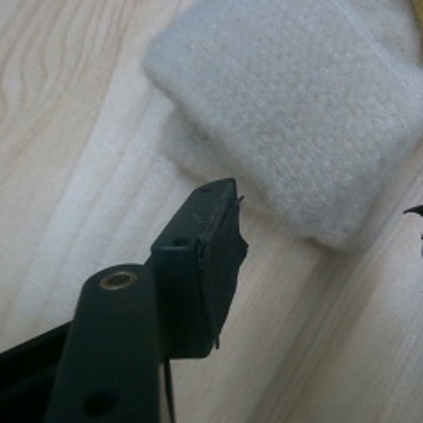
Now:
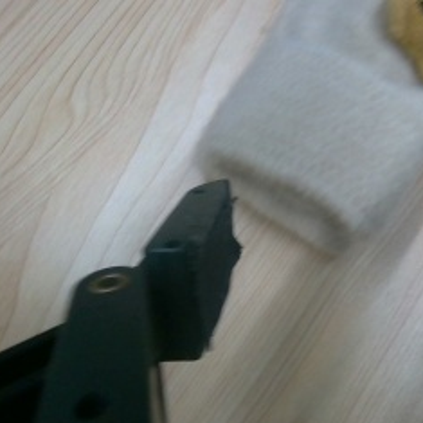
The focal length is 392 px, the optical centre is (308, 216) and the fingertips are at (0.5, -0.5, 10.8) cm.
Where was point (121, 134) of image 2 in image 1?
[68, 121]
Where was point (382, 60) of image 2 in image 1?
[384, 17]
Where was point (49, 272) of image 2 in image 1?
out of view
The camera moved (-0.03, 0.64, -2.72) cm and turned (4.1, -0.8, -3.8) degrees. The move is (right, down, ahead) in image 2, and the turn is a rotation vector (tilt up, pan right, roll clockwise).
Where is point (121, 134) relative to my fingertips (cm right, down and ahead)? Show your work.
In image 1: (68, 121)
Lens distortion: small
Without the rotation = (68, 121) rotated by (-4.1, 0.8, 3.8) degrees = (85, 136)
Shift in x = 85 − 121 = -36 px
Pixels from centre = 85 − 308 = -223 px
Depth = (focal length × move right − pixels from centre × move ahead) ÷ shift = (392 × (-0.03) − (-223) × (-2.72)) ÷ (-36) = (-11.76 − 606.56) ÷ (-36) = -618.32 ÷ (-36) = 17.2 cm
Right of the camera = (x − centre x) × depth ÷ focal length = (121 − 308) × 17.2 ÷ 392 = -8.2 cm
Down from the camera = (y − centre y) × depth ÷ focal length = (134 − 216) × 17.2 ÷ 392 = -3.6 cm
From the fingertips = (right, down, depth) − fingertips = (-8.2, -3.6, 17.2) − (0.5, -0.5, 10.8) = (-8.7, -3.1, 6.4) cm
Between the fingers? no
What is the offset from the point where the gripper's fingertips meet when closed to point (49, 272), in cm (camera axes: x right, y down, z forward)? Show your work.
In image 1: out of view, so can't triangulate
Estimated depth ≈ 15.4 cm
Right of the camera = (x − centre x) × depth ÷ focal length = (49 − 308) × 15.4 ÷ 392 = -10.2 cm
Down from the camera = (y − centre y) × depth ÷ focal length = (272 − 216) × 15.4 ÷ 392 = 2.2 cm
From the fingertips = (right, down, depth) − fingertips = (-10.2, 2.2, 15.4) − (0.5, -0.5, 10.8) = (-10.7, 2.7, 4.6) cm
Between the fingers? no
